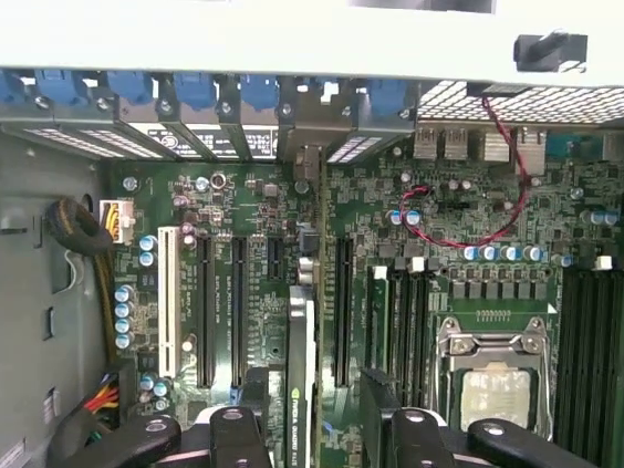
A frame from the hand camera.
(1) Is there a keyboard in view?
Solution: No, there is no keyboard in view.
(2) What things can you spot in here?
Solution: I can see a green motherboard, a graphics card, a processor socket, memory and expansion slots, colored wires, blue clips, metal slot covers and black gripper fingers.
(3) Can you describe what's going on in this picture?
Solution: The inside of an open computer case is seen from above, with a green circuit board full of slots, chips and capacitors. A card stands upright in one of the slots, and a thin red and black wire loops across the upper right. Black gripper fingers reach in from the bottom edge.
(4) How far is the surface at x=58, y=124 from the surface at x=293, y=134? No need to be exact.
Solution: 82 millimetres
